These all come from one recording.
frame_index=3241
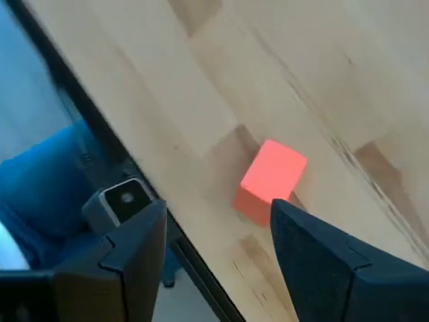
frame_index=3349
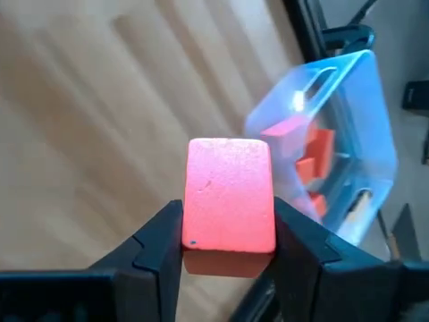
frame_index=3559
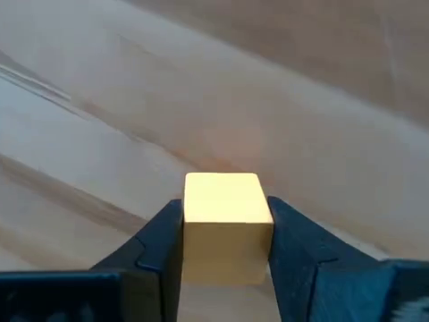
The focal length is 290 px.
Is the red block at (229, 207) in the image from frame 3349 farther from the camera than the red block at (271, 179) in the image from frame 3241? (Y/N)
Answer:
N
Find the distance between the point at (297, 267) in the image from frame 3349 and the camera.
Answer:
about 7.3 centimeters
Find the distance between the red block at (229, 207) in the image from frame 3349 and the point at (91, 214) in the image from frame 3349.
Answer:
about 17.4 centimeters
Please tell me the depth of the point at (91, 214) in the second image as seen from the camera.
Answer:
about 22.7 centimeters
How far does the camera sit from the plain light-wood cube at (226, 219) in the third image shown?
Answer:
about 9.2 centimeters
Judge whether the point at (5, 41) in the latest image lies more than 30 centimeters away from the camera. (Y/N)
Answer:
N
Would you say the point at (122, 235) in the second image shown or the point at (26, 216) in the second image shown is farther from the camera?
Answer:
the point at (122, 235) in the second image shown
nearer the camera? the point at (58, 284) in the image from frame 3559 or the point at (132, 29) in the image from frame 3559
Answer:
the point at (58, 284) in the image from frame 3559
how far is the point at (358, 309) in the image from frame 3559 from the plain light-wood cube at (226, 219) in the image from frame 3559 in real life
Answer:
about 4.6 centimeters
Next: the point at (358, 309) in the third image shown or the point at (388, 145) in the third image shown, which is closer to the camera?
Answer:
the point at (358, 309) in the third image shown
